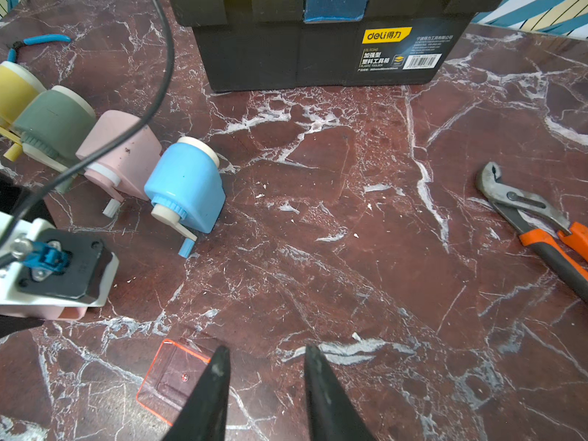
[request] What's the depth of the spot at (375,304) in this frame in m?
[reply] 0.272
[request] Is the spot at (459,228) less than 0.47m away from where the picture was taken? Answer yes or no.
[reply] yes
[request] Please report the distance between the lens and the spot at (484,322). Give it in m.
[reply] 0.274
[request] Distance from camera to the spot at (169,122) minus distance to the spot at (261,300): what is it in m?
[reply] 0.080
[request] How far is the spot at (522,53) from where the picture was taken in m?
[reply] 0.426
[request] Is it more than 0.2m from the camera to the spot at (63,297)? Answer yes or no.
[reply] no
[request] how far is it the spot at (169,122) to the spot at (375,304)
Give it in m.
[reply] 0.352
